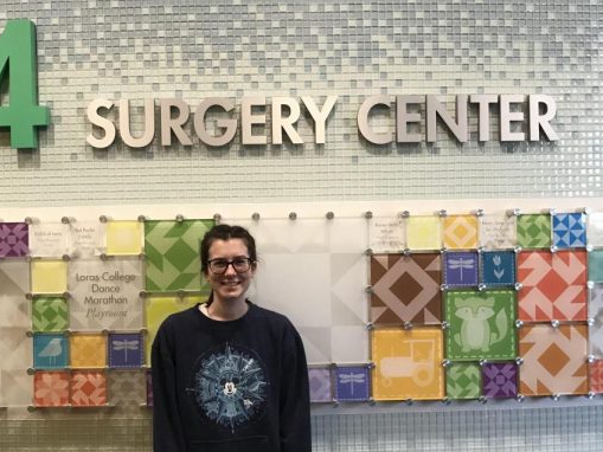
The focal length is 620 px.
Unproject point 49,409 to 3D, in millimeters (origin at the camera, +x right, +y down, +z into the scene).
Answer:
(-937, 684, 2242)

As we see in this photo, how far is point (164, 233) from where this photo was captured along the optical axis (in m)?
2.23

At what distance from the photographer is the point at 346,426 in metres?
2.27

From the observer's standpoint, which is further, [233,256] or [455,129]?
[455,129]

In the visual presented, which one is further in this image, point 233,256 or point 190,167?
point 190,167

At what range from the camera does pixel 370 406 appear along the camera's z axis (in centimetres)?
227

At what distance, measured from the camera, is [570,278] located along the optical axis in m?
2.30

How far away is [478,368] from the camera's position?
227 cm

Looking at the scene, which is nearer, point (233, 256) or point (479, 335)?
point (233, 256)

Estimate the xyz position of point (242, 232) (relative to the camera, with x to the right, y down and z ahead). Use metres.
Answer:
(-0.18, 0.02, 1.89)

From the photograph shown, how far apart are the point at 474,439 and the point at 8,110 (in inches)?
83.0

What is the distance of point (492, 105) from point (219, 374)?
1399 mm

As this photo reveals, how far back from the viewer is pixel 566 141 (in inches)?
92.8

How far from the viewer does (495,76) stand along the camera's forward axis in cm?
234

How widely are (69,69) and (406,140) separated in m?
1.27

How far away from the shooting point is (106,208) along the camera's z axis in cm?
226

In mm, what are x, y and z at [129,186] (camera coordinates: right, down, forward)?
(-636, -145, 2270)

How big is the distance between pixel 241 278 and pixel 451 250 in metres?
0.84

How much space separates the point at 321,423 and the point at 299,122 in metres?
1.12

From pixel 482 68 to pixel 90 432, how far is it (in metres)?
1.99

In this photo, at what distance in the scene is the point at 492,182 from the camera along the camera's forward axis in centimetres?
233
